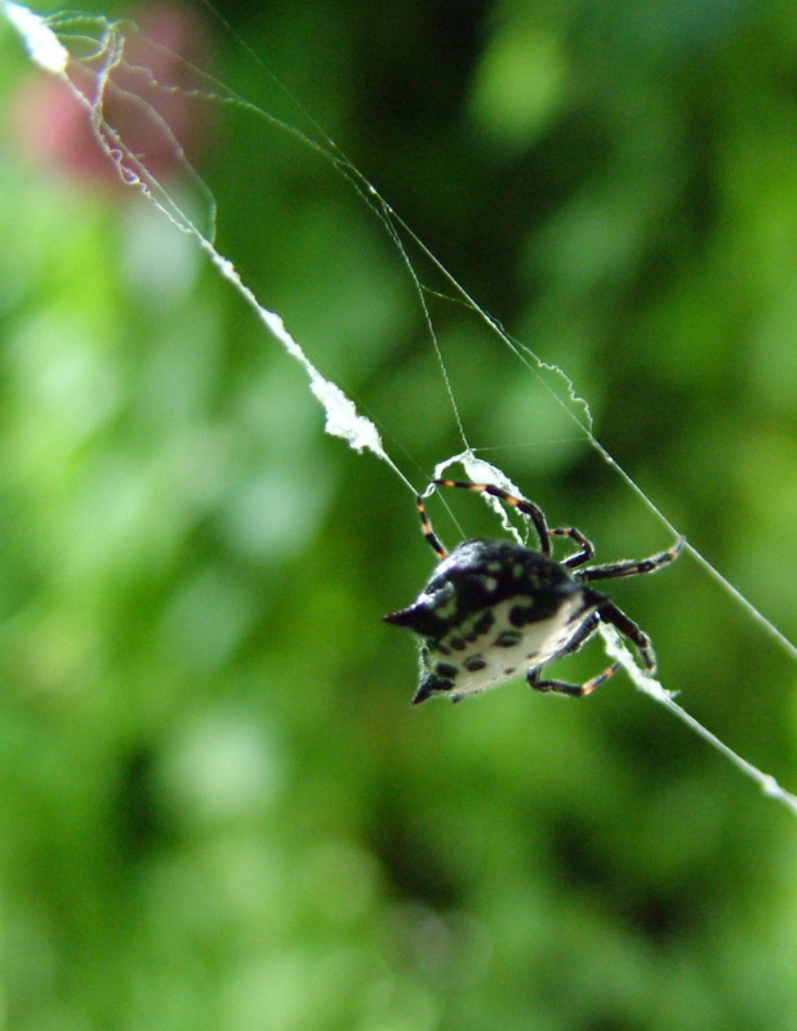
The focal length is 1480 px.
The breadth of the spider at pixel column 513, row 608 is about nine millimetres.
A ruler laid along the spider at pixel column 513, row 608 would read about fourteen millimetres.
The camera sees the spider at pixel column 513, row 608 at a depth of sixty-six millimetres.
